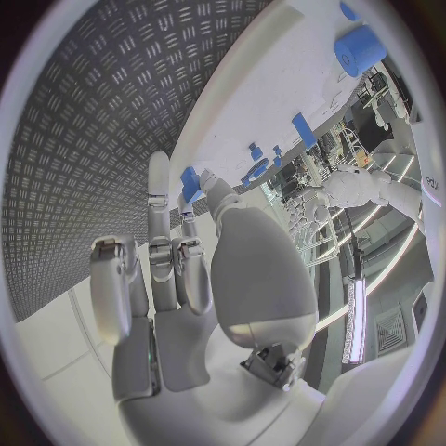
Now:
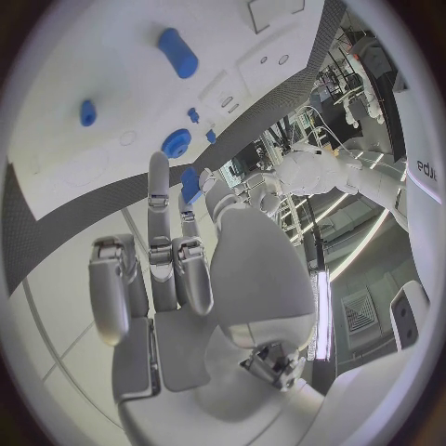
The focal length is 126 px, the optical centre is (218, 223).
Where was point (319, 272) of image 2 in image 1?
[356, 281]
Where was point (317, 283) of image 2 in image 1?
[354, 293]
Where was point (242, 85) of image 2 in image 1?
hidden
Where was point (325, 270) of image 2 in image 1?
[363, 281]
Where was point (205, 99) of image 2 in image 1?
[286, 140]
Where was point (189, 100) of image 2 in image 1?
[277, 141]
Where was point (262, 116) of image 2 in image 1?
hidden
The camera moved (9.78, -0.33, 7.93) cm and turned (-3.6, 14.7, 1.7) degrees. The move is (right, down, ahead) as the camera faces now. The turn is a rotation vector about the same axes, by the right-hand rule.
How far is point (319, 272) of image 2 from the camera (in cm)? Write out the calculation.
In image 1: (356, 281)
Lens distortion: too large to triangulate
Depth ≈ 54.0 cm
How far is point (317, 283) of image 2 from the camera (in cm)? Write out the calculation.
In image 1: (354, 293)
Lens distortion: too large to triangulate
Depth ≈ 51.9 cm
